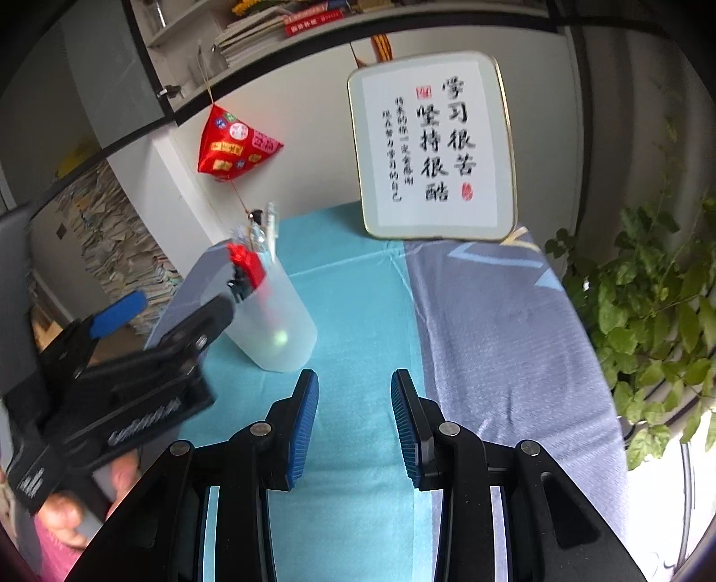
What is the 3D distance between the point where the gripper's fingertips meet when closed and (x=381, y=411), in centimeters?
8.4

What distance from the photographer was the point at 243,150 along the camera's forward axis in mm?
494

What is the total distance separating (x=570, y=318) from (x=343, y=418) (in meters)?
0.22

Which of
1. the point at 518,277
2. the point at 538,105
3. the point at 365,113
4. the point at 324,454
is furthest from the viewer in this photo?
the point at 538,105

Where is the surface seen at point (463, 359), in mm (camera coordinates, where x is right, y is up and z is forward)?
(86, -43, 207)

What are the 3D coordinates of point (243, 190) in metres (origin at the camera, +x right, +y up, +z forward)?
(-0.307, 0.316, 0.659)

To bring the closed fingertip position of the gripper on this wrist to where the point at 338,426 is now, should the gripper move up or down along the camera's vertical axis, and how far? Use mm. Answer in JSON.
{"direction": "down", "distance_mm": 57}

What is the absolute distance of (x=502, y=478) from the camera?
63 millimetres

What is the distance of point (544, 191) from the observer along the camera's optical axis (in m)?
0.57

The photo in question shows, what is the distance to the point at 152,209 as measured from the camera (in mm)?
639

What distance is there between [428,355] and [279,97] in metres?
0.62

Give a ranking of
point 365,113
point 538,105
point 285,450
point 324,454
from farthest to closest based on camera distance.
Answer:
1. point 538,105
2. point 365,113
3. point 324,454
4. point 285,450

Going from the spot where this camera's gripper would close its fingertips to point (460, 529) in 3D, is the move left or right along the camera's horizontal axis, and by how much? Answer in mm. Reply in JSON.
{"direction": "right", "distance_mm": 20}

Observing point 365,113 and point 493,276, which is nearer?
point 493,276

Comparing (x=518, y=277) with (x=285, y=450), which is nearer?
(x=285, y=450)

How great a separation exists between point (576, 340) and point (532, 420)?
84 millimetres

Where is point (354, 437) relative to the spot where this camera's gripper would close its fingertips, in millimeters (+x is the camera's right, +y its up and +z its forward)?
(-2, -61, 61)

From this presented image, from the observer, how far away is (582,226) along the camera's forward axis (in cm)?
61.8

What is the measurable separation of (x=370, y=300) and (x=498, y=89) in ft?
0.94

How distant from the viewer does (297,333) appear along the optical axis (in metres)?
0.24

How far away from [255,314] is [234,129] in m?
0.51

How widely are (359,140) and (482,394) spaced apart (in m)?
0.32

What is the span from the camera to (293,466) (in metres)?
0.07

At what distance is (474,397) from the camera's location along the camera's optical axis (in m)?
0.18

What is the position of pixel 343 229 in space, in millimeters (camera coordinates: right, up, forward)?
(-20, 115, 404)

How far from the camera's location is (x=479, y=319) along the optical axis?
22.7 centimetres

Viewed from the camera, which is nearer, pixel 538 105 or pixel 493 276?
pixel 493 276
